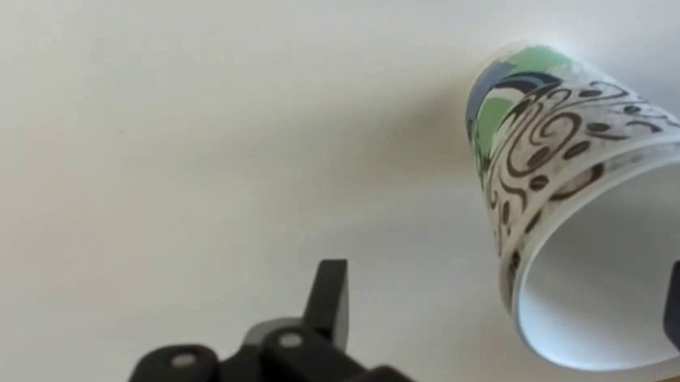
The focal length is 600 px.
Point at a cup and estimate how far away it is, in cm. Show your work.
Pixel: (582, 150)
Edge pixels: (533, 350), (661, 109)
Span in pixels = sqrt((661 - 533)^2 + (350 - 109)^2) = 273 px
True span: about 8.3 cm
Distance = focal length * true span / span in pixels = 600 * 8.3 / 273 = 18.2 cm
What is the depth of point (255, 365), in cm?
11.4
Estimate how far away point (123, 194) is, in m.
0.276
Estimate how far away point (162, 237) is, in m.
0.294
